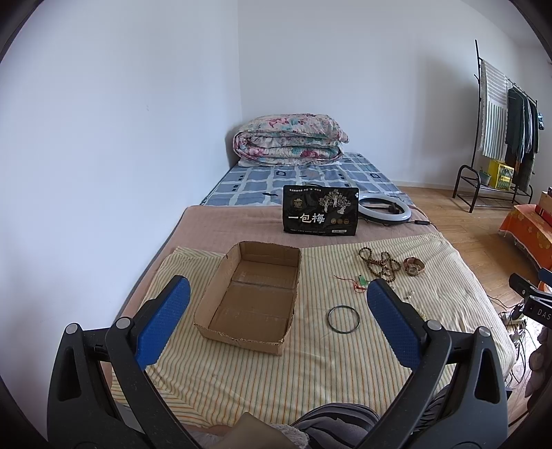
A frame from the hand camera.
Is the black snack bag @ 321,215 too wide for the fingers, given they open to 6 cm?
Yes.
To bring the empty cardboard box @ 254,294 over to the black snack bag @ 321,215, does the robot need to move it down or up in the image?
Up.
